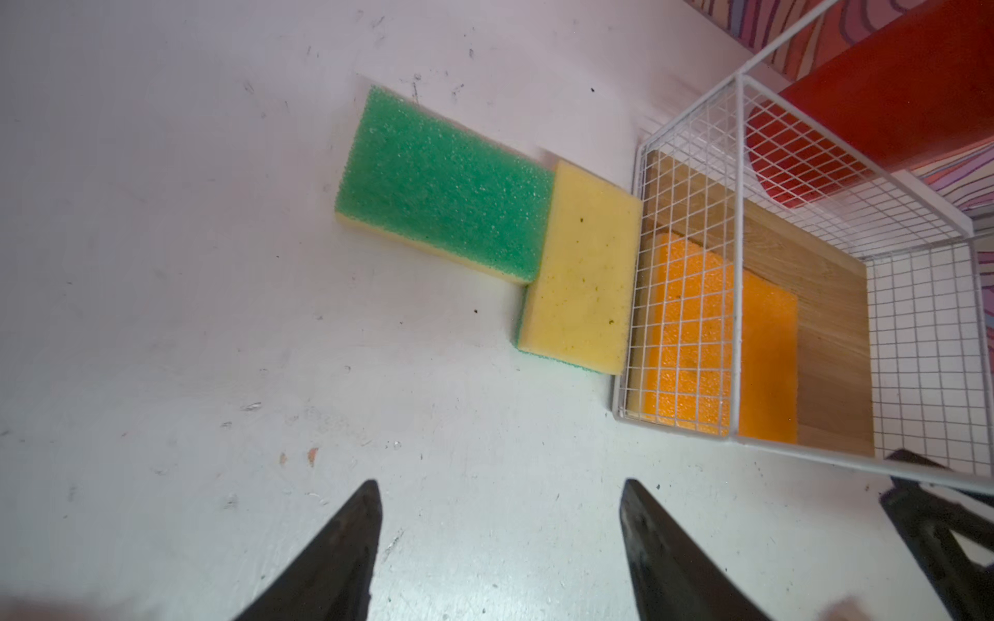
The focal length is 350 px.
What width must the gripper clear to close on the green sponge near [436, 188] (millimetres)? 70 millimetres.
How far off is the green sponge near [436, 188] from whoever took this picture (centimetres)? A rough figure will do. 19 centimetres.
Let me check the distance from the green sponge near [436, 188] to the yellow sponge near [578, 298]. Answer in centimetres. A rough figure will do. 10 centimetres.
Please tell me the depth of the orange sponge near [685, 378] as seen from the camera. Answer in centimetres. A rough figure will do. 22 centimetres.
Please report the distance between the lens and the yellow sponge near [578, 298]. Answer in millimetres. 214 millimetres.
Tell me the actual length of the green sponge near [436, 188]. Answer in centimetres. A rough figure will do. 11 centimetres.
